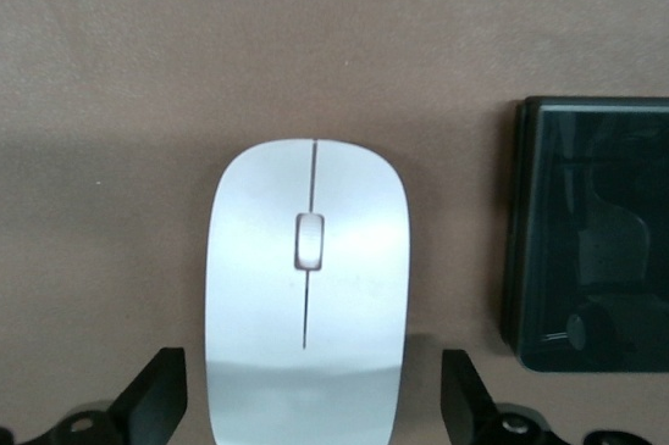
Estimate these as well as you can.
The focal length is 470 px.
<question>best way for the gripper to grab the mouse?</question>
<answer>Gently, by its two long sides</answer>
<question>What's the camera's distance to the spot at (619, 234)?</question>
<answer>13.2 centimetres</answer>
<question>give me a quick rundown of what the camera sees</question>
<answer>A white computer mouse with a scroll wheel sits on a brownish surface. A glossy dark object is to its right, partly out of frame, with reflections on top. Two black gripper fingers show at the bottom, one on each side of the mouse.</answer>
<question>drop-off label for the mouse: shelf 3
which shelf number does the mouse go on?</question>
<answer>The mouse goes on shelf 3.</answer>
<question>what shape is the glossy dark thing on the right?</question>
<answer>Rectangular with rounded corners</answer>
